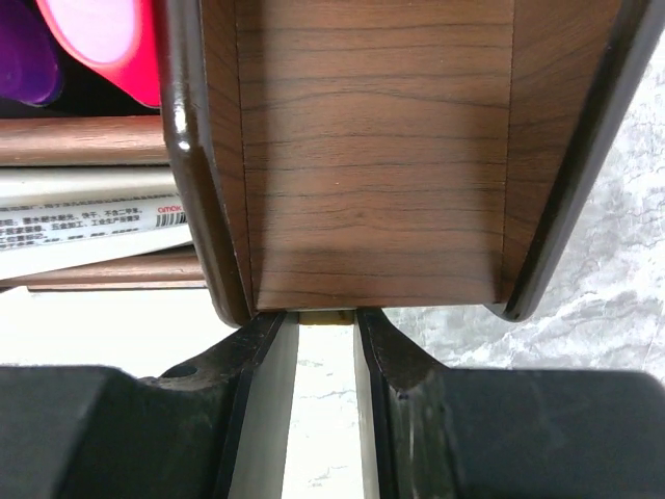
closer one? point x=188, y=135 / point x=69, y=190 It's point x=188, y=135.
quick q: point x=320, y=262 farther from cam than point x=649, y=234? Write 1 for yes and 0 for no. 0
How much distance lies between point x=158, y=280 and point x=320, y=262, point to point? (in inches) The distance is about 3.0 inches.
